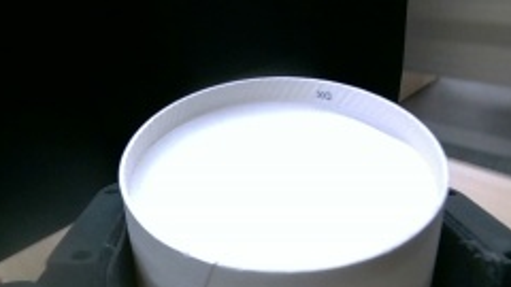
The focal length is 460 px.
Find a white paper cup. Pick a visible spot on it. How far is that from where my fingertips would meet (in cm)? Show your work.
Where the fingertips would meet: at (269, 209), depth ~ 11.2 cm
White paper cup: at (282, 171), depth ~ 8.1 cm
Ahead = object depth - fingertip depth = 8.1 - 11.2 = -3.1 cm
Right of the fingertips ~ 0.0 cm
Down from the fingertips ~ -0.8 cm
Total distance = sqrt(ahead**2 + right**2 + down**2) = sqrt((-3.1)**2 + 0.0**2 + (-0.8)**2) = 3.2 cm
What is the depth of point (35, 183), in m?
0.75
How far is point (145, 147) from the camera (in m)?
0.09
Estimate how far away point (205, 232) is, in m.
0.07
